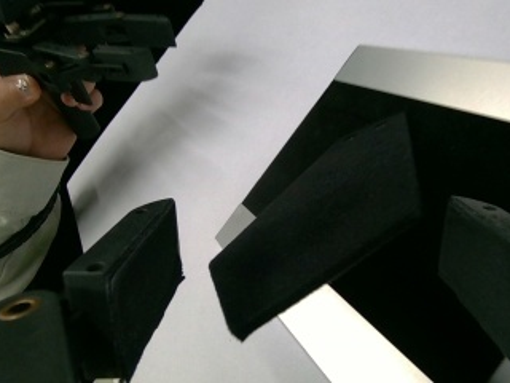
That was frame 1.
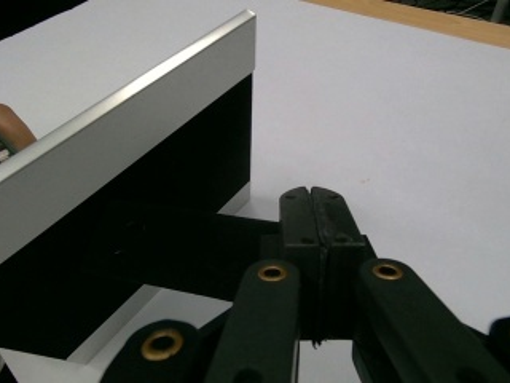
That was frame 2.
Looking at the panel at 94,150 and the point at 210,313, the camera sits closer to the panel at 94,150.
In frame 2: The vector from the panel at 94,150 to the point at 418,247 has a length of 8.2 inches.
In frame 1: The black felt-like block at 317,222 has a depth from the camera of 3.8 inches.
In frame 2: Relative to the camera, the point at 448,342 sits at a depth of 2.0 inches.
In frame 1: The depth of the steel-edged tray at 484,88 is 6.0 inches.
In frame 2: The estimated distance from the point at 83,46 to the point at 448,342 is 22.3 inches.
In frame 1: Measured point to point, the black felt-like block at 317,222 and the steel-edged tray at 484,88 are 4.7 inches apart.
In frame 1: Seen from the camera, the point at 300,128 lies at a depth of 8.8 inches.
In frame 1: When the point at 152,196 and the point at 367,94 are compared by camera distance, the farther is the point at 152,196.
